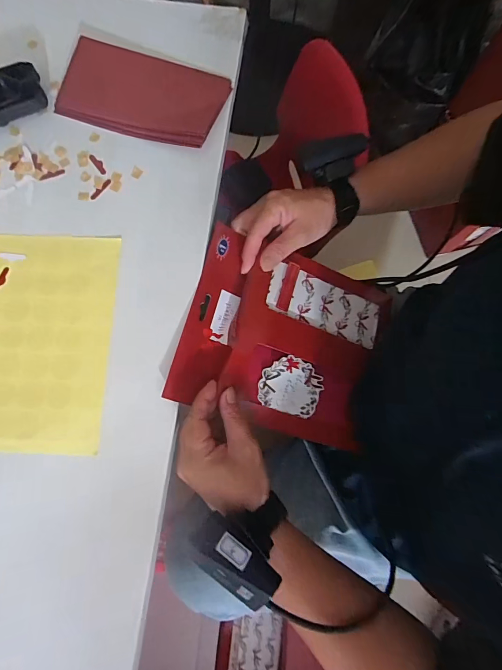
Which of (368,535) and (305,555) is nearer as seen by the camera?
(305,555)

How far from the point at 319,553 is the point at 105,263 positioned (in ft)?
1.128

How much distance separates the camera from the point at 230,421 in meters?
0.317

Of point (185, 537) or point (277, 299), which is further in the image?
point (185, 537)

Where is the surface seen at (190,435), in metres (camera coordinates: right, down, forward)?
(-0.053, 0.089, 0.306)

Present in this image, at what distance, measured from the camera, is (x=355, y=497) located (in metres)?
0.411

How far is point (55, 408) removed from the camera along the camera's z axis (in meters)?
0.327

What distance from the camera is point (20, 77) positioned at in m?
0.373

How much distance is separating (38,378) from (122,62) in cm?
36.5

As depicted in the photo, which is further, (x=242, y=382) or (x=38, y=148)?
(x=38, y=148)

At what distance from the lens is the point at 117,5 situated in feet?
1.373

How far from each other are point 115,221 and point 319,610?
39.4 centimetres

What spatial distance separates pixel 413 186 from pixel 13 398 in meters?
0.462

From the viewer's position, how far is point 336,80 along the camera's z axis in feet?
1.704

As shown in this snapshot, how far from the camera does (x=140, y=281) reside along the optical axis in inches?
14.01

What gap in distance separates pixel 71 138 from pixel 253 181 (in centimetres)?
35.3

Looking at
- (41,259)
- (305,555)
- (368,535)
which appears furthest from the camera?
(368,535)

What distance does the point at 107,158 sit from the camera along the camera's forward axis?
380mm

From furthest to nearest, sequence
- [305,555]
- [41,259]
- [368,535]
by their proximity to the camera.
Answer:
[368,535], [41,259], [305,555]

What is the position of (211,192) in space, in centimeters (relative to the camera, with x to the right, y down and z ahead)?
(-4.0, -14.7, 35.9)

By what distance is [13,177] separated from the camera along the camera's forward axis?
37.5 centimetres

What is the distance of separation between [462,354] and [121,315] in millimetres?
363

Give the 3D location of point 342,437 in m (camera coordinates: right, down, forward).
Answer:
(0.098, 0.110, 0.374)
